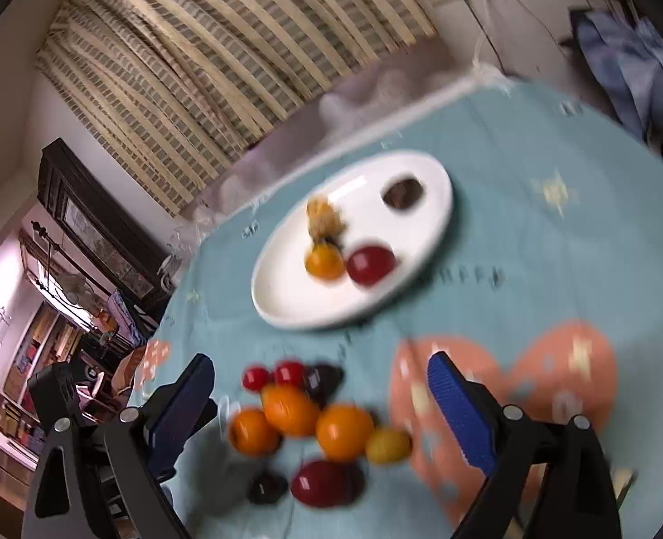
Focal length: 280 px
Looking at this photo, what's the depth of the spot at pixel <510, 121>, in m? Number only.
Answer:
0.252
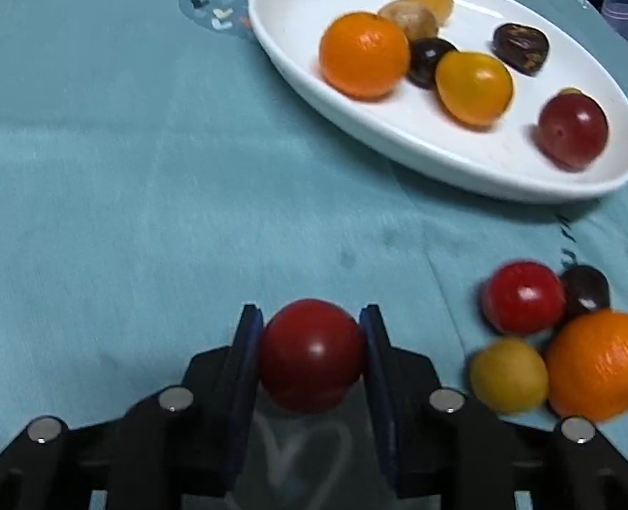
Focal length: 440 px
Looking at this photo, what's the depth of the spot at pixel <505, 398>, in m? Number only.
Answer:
0.128
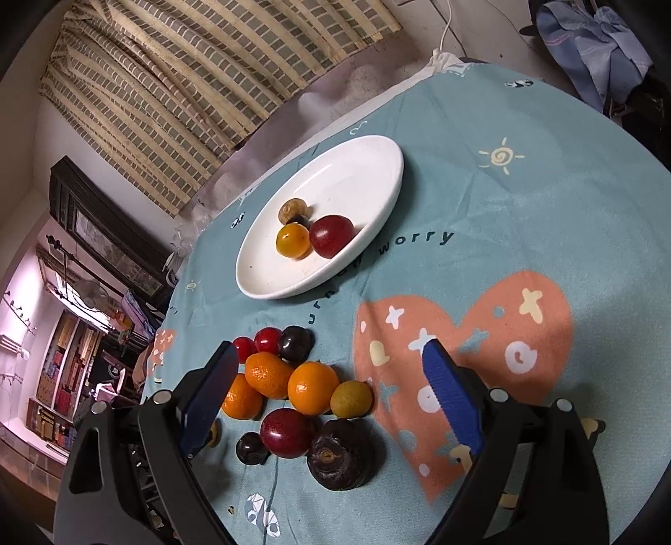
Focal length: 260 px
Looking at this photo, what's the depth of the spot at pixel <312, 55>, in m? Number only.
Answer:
0.669
